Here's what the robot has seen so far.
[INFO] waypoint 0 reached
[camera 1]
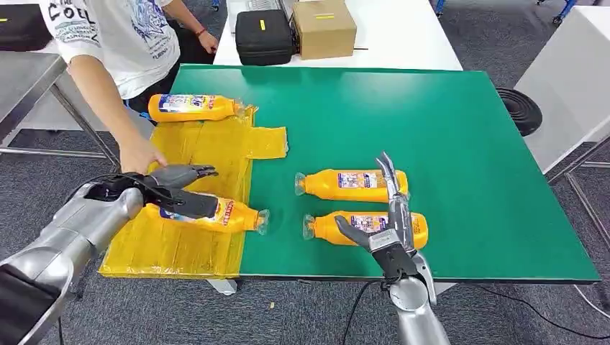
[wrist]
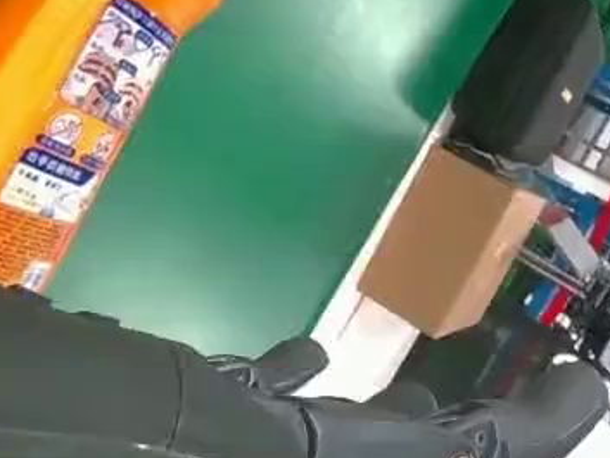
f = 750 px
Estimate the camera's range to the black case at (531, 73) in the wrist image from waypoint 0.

85.6 cm

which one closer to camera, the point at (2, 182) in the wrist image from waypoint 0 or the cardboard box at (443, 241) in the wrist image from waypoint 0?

the point at (2, 182) in the wrist image from waypoint 0

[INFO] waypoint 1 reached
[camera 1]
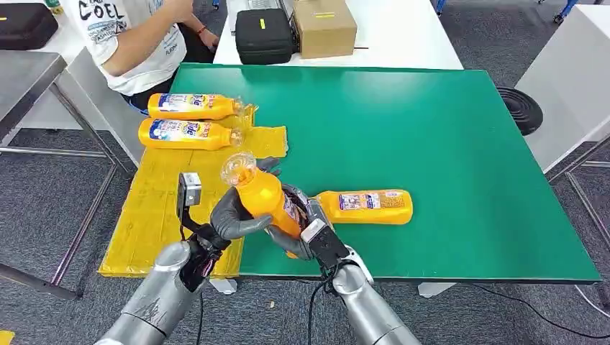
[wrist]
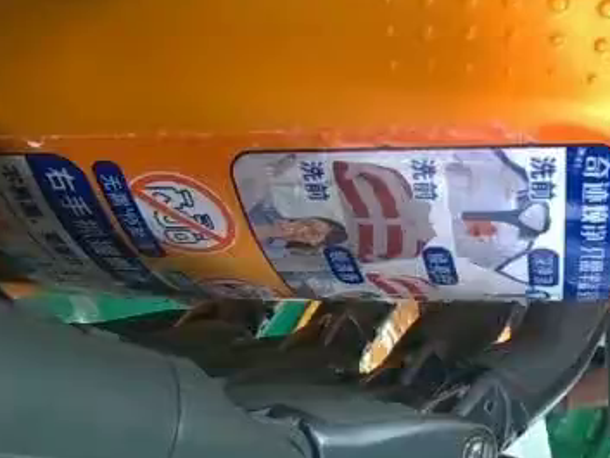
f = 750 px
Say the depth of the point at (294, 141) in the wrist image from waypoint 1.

10.7 cm

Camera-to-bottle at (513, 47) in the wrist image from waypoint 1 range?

9.3 cm

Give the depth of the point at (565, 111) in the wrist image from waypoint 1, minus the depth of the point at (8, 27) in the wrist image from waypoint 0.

-20.1 cm

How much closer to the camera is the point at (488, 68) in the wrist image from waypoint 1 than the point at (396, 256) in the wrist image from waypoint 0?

82.7 cm

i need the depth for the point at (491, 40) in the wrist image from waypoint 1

9.4 cm

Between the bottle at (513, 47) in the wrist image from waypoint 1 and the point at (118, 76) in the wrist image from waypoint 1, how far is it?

5.7 cm

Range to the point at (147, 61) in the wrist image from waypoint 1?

11.1 cm

